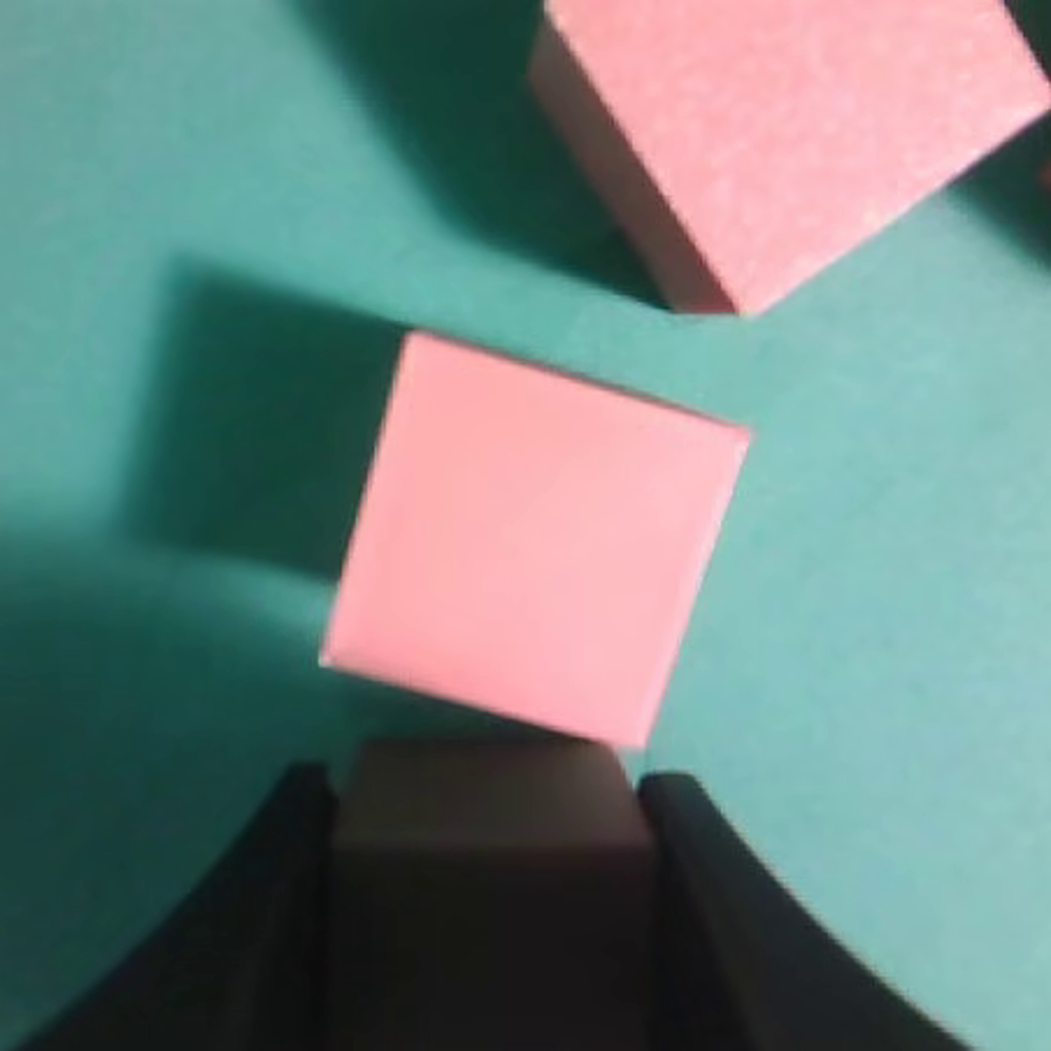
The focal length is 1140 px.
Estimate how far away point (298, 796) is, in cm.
10.8
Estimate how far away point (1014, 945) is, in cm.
13.9
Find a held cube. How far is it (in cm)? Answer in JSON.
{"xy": [482, 894], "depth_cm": 9.6}
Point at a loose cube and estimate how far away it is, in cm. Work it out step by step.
Pixel: (535, 538)
Opposite edges: (360, 495), (696, 591)
Size in the image = √((696 - 360)² + (591 - 495)²) = 349 px
Physical size ≈ 3.0 cm
Depth = focal length × physical size / size in the image = 1140 × 3.0 / 349 = 9.8 cm
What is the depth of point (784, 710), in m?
0.13
